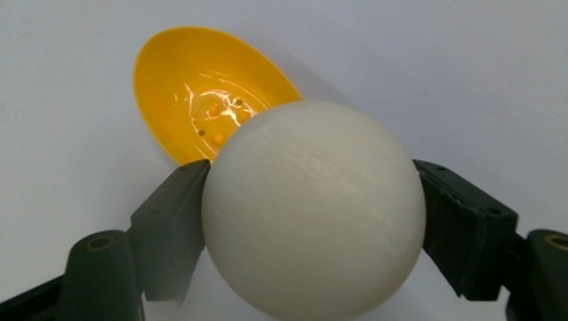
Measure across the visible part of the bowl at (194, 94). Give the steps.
Real size ≈ 7.5 cm
Opposite edges: (146, 124), (252, 48)
Apparent size = √((252 − 146)² + (124 − 48)²) = 130 px
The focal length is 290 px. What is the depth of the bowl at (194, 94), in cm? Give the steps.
Depth = focal length × real size / apparent size = 290 × 7.5 / 130 = 16.7 cm
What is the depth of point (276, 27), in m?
0.23
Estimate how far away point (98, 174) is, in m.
0.21
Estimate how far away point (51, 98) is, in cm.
23.3
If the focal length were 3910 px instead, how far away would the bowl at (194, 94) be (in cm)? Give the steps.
Depth = focal length × real size / apparent size = 3910 × 7.5 / 130 = 225.6 cm
